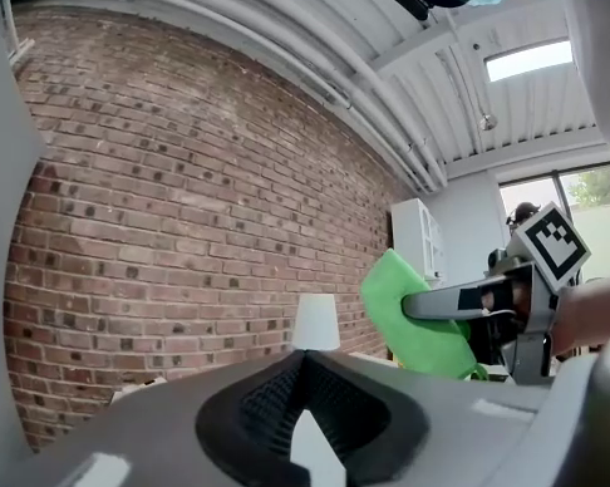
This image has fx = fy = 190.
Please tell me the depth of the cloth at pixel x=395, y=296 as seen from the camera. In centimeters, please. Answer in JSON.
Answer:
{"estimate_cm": 18.6}
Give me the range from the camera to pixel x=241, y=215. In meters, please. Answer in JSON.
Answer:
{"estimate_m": 0.783}
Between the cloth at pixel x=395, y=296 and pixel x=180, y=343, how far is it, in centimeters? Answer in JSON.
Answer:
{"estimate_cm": 69.1}
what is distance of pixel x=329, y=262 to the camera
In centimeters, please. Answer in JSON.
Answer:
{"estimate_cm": 108.8}
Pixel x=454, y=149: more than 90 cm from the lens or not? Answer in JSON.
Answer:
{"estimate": true}
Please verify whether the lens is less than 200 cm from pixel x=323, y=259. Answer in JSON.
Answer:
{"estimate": true}
